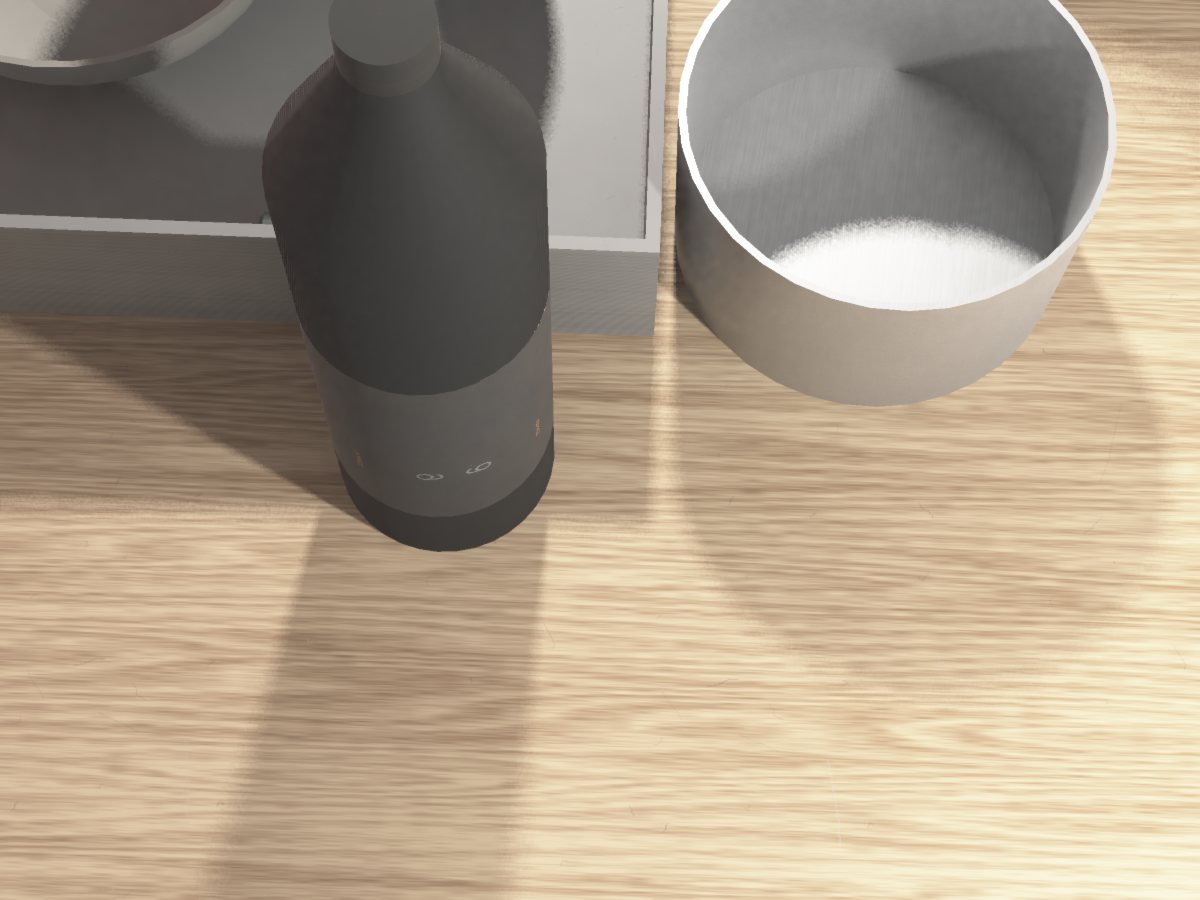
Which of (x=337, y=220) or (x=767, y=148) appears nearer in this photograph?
(x=337, y=220)

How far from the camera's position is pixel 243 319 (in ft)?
2.936

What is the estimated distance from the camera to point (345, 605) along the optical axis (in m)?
0.848

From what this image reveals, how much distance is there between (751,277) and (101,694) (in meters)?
0.300

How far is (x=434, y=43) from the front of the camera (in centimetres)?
58.9

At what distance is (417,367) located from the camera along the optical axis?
0.694 m

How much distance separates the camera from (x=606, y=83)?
93.8 centimetres

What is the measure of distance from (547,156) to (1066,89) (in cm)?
22.1

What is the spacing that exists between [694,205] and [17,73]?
287 mm

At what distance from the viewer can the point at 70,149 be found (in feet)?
3.028

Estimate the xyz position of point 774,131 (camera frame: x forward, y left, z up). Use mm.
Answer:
(929, -76, 139)

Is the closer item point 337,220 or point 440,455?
point 337,220

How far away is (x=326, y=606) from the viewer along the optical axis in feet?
2.782

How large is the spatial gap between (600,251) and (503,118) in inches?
7.54

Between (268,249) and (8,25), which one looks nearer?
(268,249)

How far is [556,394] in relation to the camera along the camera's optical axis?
884 mm

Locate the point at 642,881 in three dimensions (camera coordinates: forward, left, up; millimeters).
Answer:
(807, -16, -163)
